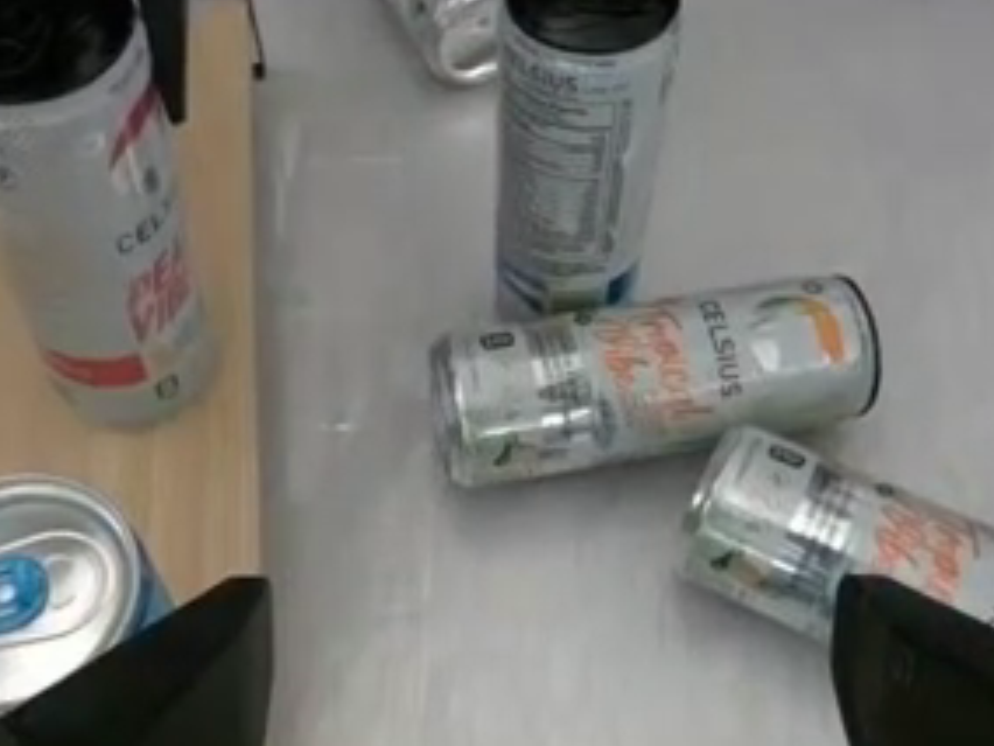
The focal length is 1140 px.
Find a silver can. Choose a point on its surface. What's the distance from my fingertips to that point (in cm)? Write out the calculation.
Where the fingertips would meet: pixel (545, 623), depth: about 11.0 cm
Silver can: pixel (589, 8), depth: about 34.1 cm
Forward = object depth - fingertip depth = 34.1 - 11.0 = 23.1 cm
Right of the fingertips: about 3.5 cm
Down from the fingertips: about -14.4 cm
Straight-line distance = sqrt(forward^2 + right^2 + down^2) = sqrt(23.1^2 + 3.5^2 + (-14.4)^2) = 27.4 cm
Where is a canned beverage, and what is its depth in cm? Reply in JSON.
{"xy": [792, 523], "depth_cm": 35.2}
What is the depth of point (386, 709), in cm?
38.3
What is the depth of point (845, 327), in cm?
39.2
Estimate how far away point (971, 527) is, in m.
0.348
